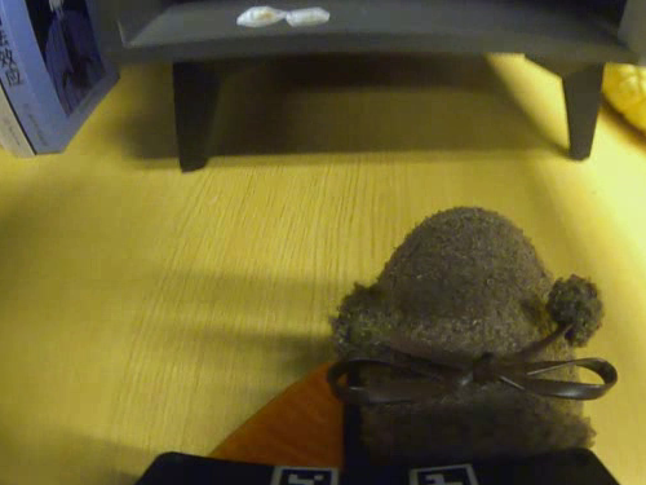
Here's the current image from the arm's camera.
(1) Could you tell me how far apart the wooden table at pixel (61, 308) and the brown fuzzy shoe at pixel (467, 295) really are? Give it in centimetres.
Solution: 26.1 centimetres
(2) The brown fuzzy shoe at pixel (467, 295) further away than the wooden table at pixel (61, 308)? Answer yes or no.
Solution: No
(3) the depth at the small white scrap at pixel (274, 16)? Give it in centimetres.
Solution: 24.0 centimetres
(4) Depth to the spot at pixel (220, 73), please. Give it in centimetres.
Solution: 28.8 centimetres
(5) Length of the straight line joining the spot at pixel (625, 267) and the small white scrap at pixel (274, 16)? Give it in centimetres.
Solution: 30.3 centimetres
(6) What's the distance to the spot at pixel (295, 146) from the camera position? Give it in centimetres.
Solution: 33.0 centimetres
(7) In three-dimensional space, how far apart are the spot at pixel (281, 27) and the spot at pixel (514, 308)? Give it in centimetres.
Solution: 21.9 centimetres
